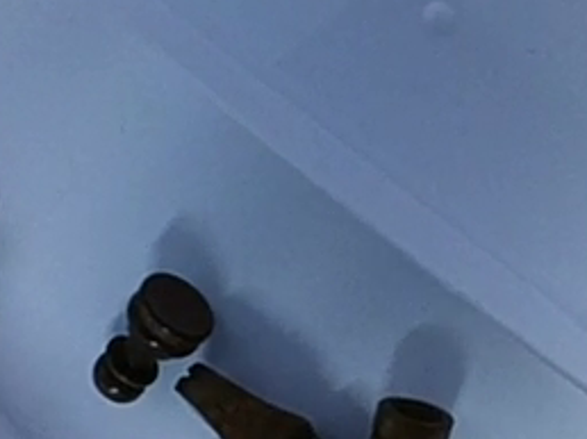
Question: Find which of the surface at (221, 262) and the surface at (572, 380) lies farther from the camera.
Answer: The surface at (221, 262).

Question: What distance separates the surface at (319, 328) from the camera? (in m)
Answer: ~0.141 meters.

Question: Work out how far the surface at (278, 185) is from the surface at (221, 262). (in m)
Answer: ~0.019 meters.

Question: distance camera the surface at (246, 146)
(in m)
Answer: ~0.145 meters.

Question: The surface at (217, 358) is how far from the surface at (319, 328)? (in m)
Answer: ~0.023 meters.

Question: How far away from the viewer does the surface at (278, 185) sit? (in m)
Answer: ~0.142 meters.

